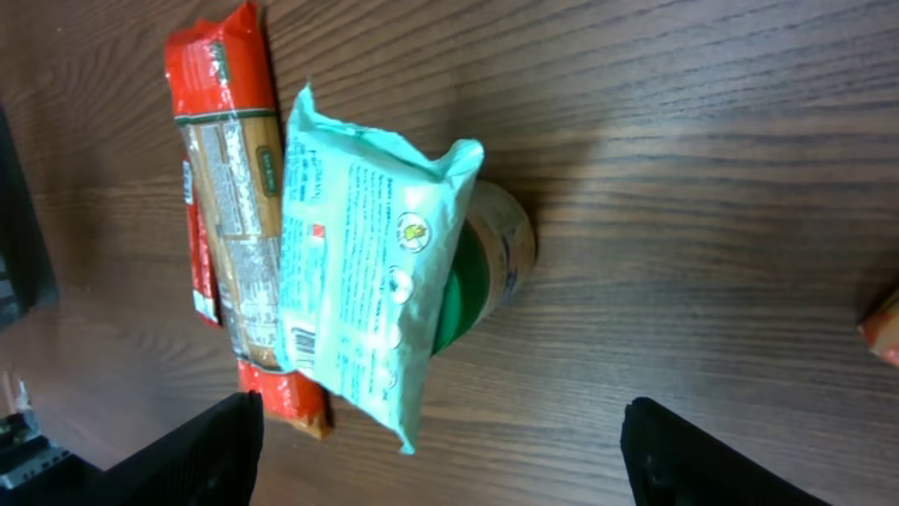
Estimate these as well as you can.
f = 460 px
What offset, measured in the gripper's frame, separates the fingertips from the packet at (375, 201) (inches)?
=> Should be 0.9 inches to the left, 1.0 inches up and 2.6 inches forward.
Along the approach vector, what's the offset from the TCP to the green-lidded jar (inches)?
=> 4.0 inches more.
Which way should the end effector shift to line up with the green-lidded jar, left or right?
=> It's right for the green-lidded jar.
